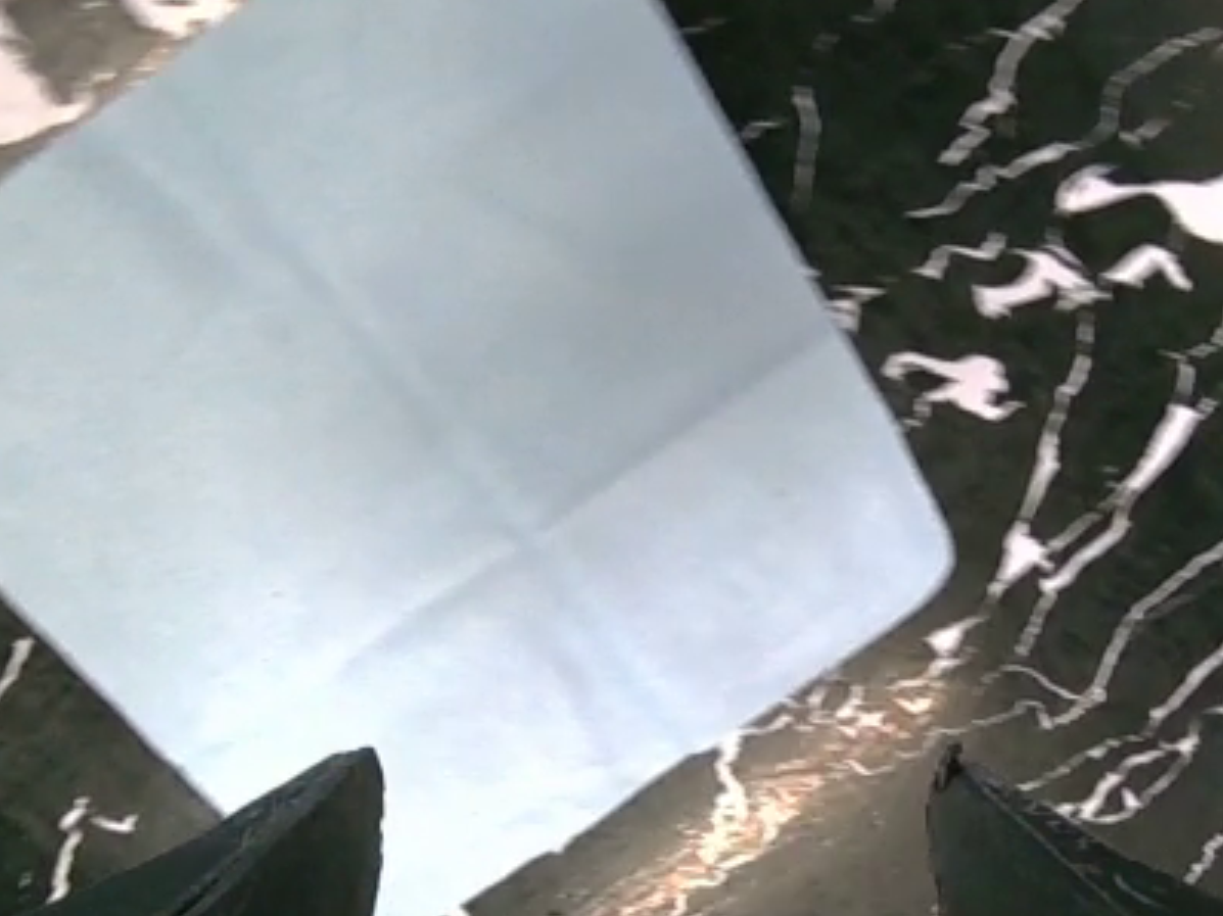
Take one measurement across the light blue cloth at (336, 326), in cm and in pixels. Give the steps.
Actual span ≈ 13.7 cm
Opposite edges: (155, 77), (660, 770)
Apparent span = sqrt((660 - 155)^2 + (770 - 77)^2) = 857 px
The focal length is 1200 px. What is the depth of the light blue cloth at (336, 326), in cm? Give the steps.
Distance from the camera = focal length * actual span / apparent span = 1200 * 13.7 / 857 = 19.2 cm
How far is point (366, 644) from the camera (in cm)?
20.4
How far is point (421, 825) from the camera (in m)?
0.221
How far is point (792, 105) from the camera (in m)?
0.178
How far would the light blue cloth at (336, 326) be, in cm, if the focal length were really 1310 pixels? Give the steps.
Distance from the camera = focal length * actual span / apparent span = 1310 * 13.7 / 857 = 20.9 cm
